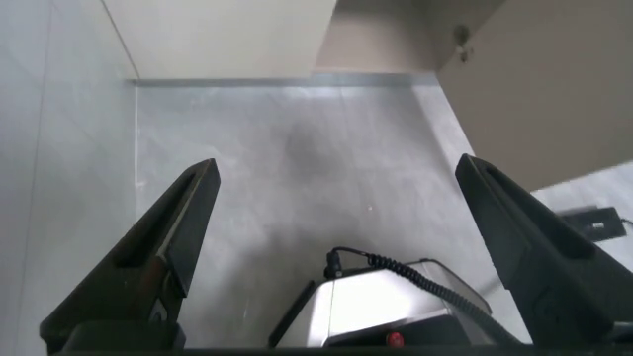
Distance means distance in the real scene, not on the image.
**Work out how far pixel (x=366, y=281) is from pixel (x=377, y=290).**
approx. 0.9 in

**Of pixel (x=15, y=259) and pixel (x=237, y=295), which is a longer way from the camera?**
pixel (x=237, y=295)

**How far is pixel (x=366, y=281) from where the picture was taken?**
approx. 21.7 in

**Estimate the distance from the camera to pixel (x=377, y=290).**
approx. 21.7 in

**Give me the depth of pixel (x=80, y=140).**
approx. 19.2 in

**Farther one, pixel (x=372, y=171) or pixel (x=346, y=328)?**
pixel (x=372, y=171)

